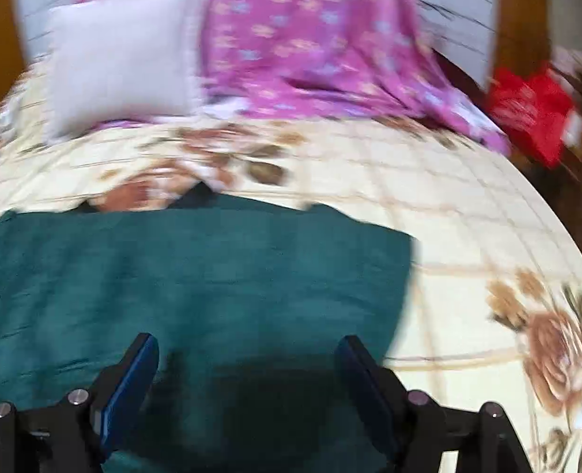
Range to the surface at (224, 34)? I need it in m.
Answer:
0.623 m
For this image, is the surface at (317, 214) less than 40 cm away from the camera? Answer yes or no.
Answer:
Yes
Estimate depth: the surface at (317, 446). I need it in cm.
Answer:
10.5 cm
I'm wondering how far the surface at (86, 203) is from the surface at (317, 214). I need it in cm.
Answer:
24.7 cm
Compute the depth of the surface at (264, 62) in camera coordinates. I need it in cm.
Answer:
69.5 cm
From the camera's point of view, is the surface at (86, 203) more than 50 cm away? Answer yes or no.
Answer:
No
